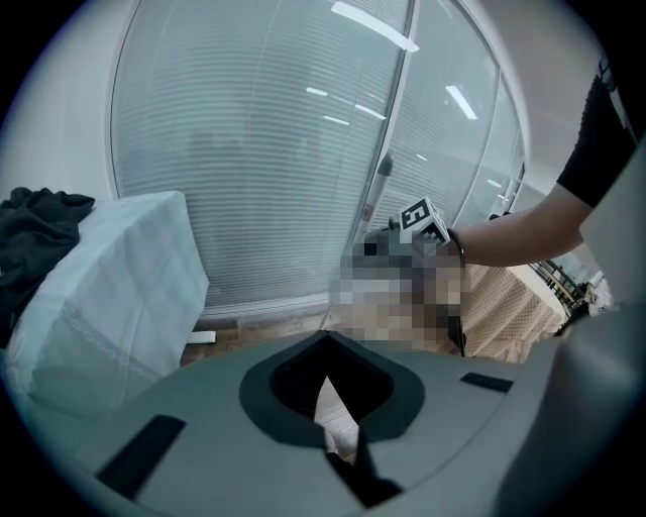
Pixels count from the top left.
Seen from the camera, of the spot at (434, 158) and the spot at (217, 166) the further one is the spot at (434, 158).
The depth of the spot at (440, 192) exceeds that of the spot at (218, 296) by 0.116m.
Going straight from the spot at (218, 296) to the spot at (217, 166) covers 0.677m.
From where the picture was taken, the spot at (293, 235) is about 0.710m away.
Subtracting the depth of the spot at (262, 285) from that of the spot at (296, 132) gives -0.382m.
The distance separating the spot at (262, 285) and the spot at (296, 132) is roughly 0.756m.
